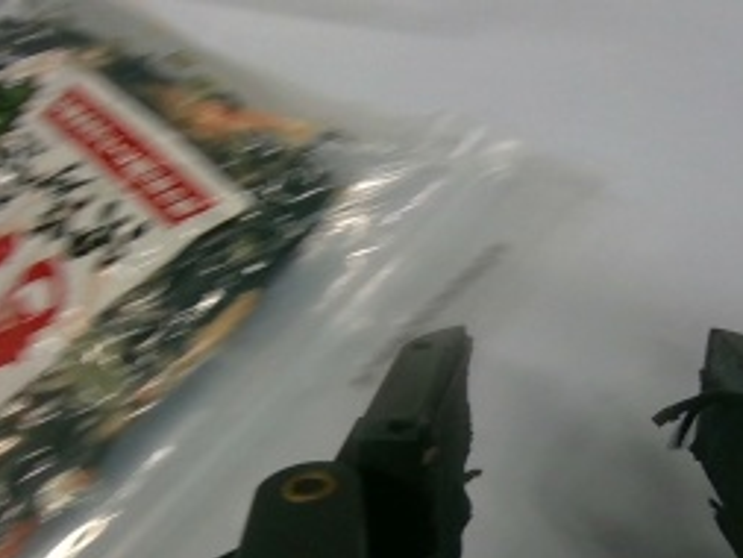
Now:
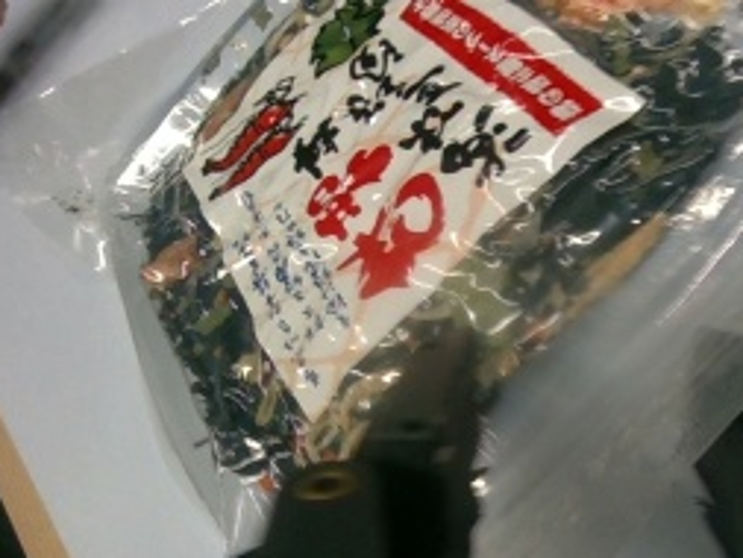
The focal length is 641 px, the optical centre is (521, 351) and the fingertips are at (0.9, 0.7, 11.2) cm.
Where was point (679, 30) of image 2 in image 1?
[283, 147]
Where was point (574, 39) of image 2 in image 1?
[198, 148]
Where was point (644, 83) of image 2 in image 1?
[255, 187]
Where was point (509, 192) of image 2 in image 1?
[128, 275]
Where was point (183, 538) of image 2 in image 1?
out of view
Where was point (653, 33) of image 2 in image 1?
[266, 147]
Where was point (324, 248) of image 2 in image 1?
out of view
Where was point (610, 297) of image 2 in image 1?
[210, 360]
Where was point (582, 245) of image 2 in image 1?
[186, 318]
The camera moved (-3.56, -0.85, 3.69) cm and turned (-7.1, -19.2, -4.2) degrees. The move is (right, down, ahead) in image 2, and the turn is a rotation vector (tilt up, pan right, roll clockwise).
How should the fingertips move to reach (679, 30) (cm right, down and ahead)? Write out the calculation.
Match in image 1: (283, 147)
Lens distortion: small
With the camera's turn undone = (283, 147) rotated by (7.1, 19.2, 4.2) degrees = (520, 61)
Parallax in x = 520 - 679 = -159 px
Pixels from centre = 520 - 521 = -1 px
Depth = (focal length * move right - pixels from centre * move ahead) / parallax = (641 * (-3.56) - (-1) * 3.69) / (-159) = (-2281.96 - (-3.69)) / (-159) = -2278.27 / (-159) = 14.3 cm
Right of the camera = (x - centre x) * depth / focal length = (679 - 521) * 14.3 / 641 = 3.5 cm
Down from the camera = (y - centre y) * depth / focal length = (30 - 351) * 14.3 / 641 = -7.2 cm
From the fingertips = (right, down, depth) - fingertips = (3.5, -7.2, 14.3) - (0.9, 0.7, 11.2) = (2.6, -7.9, 3.1) cm
Would the fingertips close on that exact spot? no
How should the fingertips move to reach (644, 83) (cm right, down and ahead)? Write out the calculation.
Match in image 1: (255, 187)
Lens distortion: small
With the camera's turn undone = (255, 187) rotated by (7.1, 19.2, 4.2) degrees = (493, 103)
Parallax in x = 493 - 644 = -151 px
Pixels from centre = 493 - 521 = -28 px
Depth = (focal length * move right - pixels from centre * move ahead) / parallax = (641 * (-3.56) - (-28) * 3.69) / (-151) = (-2281.96 - (-103.32)) / (-151) = -2178.64 / (-151) = 14.4 cm
Right of the camera = (x - centre x) * depth / focal length = (644 - 521) * 14.4 / 641 = 2.8 cm
Down from the camera = (y - centre y) * depth / focal length = (83 - 351) * 14.4 / 641 = -6.0 cm
From the fingertips = (right, down, depth) - fingertips = (2.8, -6.0, 14.4) - (0.9, 0.7, 11.2) = (1.9, -6.7, 3.2) cm
Would the fingertips close on that exact spot? no
